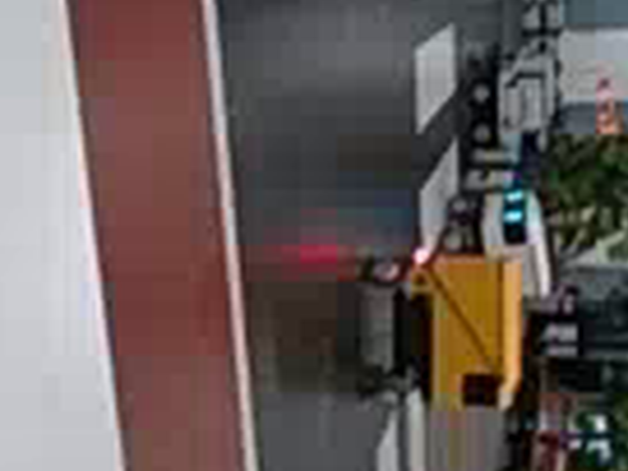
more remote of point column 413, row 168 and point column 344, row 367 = point column 413, row 168
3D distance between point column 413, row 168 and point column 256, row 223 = 332 cm
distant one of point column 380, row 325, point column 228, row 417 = point column 380, row 325
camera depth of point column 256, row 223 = 342 cm
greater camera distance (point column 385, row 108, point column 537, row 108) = point column 537, row 108
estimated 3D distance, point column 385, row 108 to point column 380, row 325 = 127 cm
